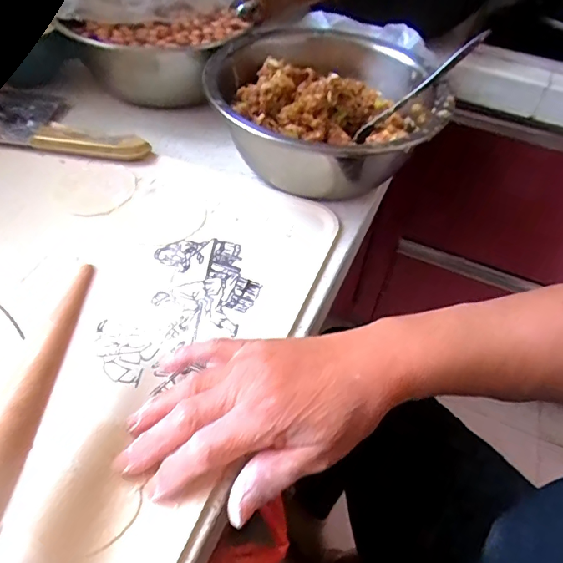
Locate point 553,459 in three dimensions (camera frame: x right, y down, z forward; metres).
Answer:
(0.346, 0.227, 0.597)

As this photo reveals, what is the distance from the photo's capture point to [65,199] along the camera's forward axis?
0.41 meters

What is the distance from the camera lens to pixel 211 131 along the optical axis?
50.1 centimetres

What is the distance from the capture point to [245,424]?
242mm

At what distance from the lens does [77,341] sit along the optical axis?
1.061 feet

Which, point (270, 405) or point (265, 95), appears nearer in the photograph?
point (270, 405)

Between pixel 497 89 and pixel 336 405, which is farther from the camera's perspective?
pixel 497 89

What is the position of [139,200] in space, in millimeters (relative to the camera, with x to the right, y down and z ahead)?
(-127, -73, 419)

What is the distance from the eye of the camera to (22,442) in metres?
0.23

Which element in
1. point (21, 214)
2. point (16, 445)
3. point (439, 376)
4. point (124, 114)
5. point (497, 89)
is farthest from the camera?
point (497, 89)

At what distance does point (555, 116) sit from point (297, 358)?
61.9cm

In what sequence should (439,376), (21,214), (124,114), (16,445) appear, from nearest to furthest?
(16,445) → (439,376) → (21,214) → (124,114)

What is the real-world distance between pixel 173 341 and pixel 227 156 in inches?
8.73

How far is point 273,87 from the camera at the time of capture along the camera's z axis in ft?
1.43

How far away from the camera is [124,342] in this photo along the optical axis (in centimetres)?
32.6

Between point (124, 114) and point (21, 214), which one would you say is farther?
point (124, 114)

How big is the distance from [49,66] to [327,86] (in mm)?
329

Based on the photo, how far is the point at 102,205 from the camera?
0.41m

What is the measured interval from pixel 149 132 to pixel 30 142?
11.3cm

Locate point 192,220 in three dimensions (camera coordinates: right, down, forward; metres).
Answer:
(-0.078, -0.054, 0.411)

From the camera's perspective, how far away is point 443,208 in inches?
36.79

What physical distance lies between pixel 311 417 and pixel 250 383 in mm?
37

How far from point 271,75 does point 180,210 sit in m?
0.17
